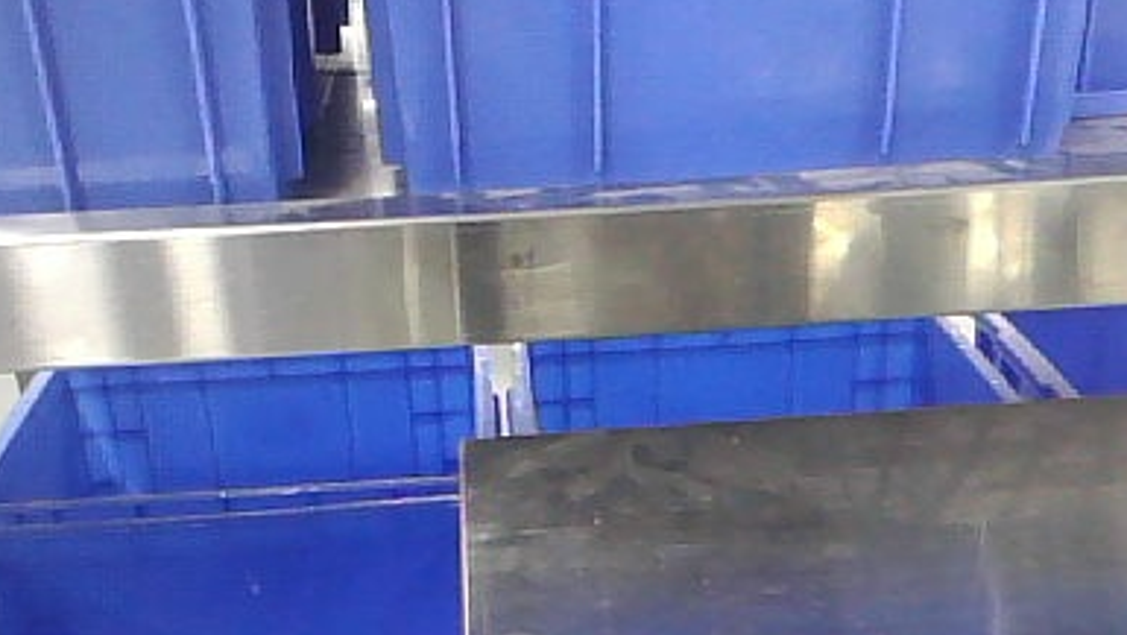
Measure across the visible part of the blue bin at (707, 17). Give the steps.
Real size ≈ 31.5 cm
Edge pixels: (370, 17), (1084, 17)
Apparent size = 1084 − 370 = 714 px
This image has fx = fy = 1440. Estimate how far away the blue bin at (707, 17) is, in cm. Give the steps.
Depth = focal length × real size ÷ apparent size = 1440 × 31.5 ÷ 714 = 63.5 cm
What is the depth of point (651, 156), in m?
0.659
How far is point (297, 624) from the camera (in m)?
1.186
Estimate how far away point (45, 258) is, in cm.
59.9
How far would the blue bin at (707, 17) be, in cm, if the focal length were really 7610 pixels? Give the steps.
Depth = focal length × real size ÷ apparent size = 7610 × 31.5 ÷ 714 = 335.7 cm
